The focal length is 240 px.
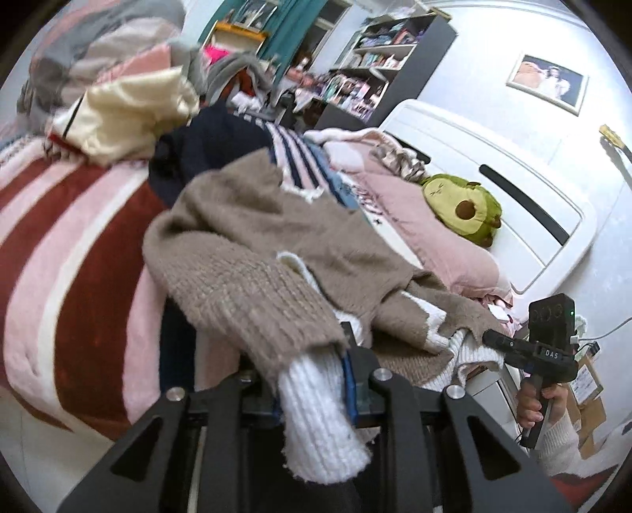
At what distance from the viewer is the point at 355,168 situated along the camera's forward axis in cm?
97.2

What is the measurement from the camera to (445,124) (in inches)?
40.83

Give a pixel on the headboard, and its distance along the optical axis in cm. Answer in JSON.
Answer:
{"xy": [494, 158], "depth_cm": 79.6}

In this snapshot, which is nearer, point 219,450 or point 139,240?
point 219,450

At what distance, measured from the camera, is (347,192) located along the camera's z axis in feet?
2.55

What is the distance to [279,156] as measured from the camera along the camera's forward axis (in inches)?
30.32

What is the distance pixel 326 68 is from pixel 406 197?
262.9cm

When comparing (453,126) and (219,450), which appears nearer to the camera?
(219,450)

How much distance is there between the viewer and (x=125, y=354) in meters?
0.14

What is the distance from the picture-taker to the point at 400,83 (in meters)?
1.28

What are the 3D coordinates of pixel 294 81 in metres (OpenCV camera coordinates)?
(-0.248, -2.244, 2.289)

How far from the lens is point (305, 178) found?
0.71 metres

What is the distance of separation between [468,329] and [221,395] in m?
0.26

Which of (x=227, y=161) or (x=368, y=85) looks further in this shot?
(x=368, y=85)

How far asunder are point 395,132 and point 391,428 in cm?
167.5

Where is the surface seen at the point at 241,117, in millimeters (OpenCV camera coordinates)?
(-157, -320, 432)

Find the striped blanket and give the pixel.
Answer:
(71, 253)

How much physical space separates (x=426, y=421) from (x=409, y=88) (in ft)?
6.43

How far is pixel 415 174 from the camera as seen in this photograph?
92.7cm
